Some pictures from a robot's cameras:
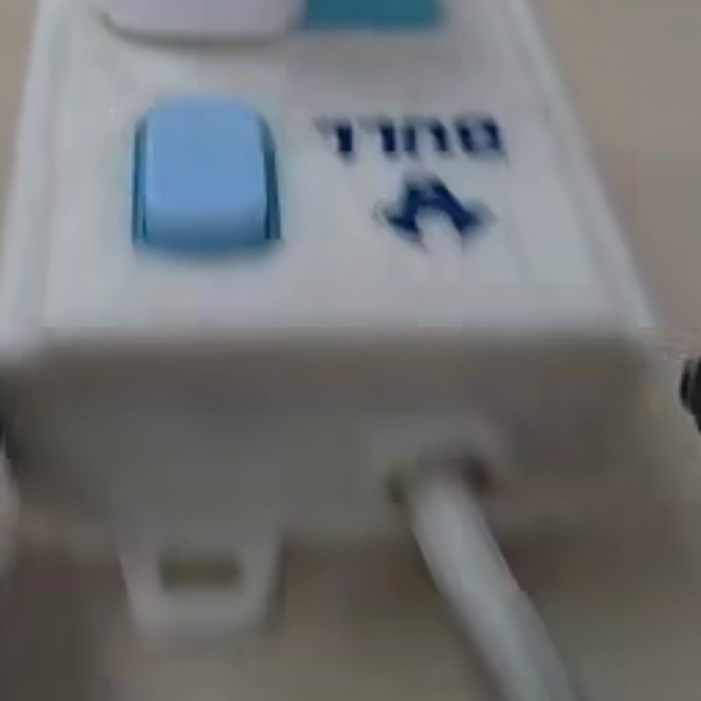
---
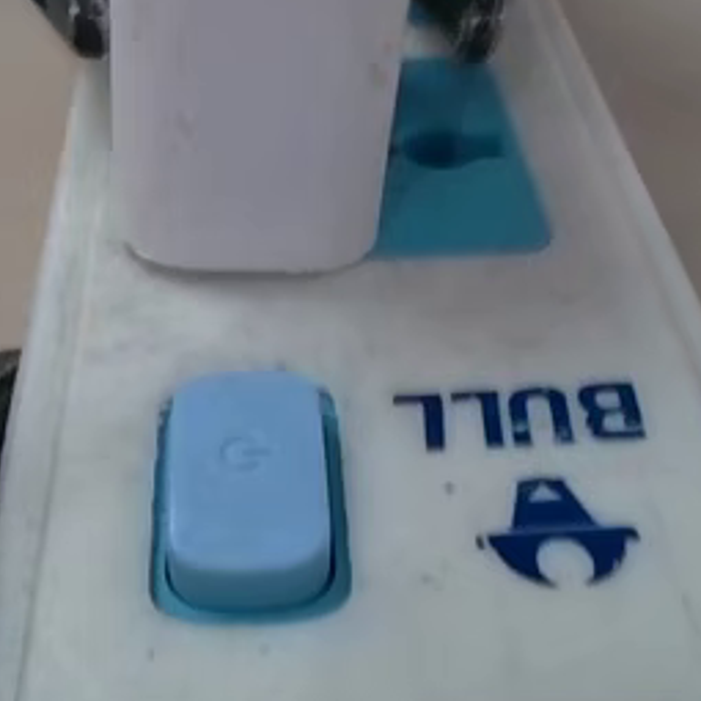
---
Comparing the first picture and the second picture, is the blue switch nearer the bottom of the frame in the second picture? yes
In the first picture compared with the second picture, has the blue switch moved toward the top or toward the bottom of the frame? toward the top
